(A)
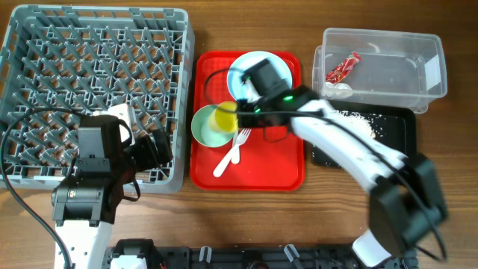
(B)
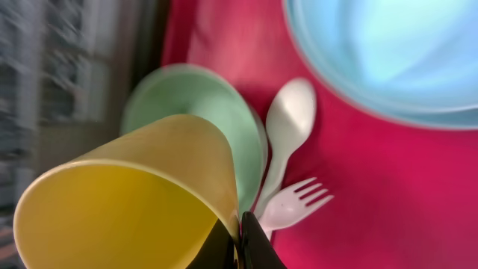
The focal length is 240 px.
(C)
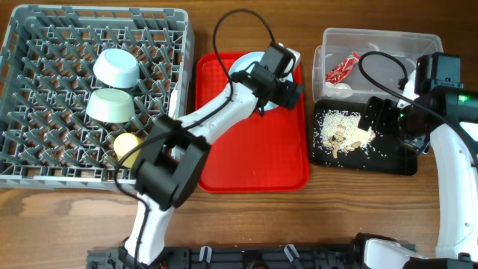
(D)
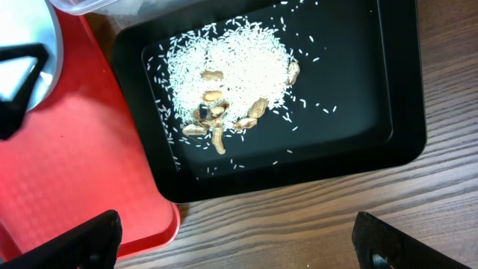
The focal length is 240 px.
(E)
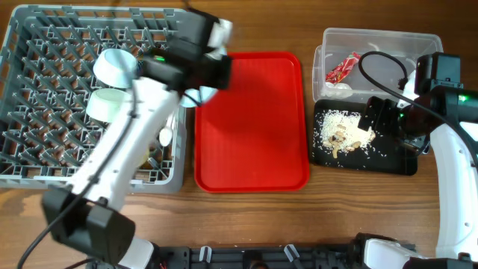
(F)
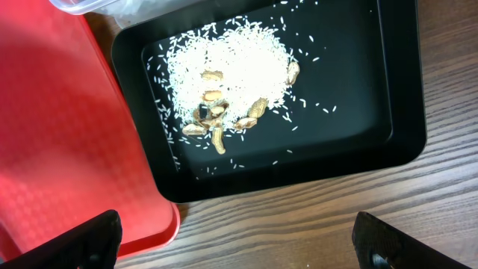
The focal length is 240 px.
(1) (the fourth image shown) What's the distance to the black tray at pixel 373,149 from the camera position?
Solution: Around 10.2 inches.
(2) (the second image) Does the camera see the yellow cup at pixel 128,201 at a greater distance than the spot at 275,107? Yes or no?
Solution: no
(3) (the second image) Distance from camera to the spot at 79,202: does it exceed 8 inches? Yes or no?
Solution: no
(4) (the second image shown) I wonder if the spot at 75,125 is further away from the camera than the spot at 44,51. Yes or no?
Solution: yes
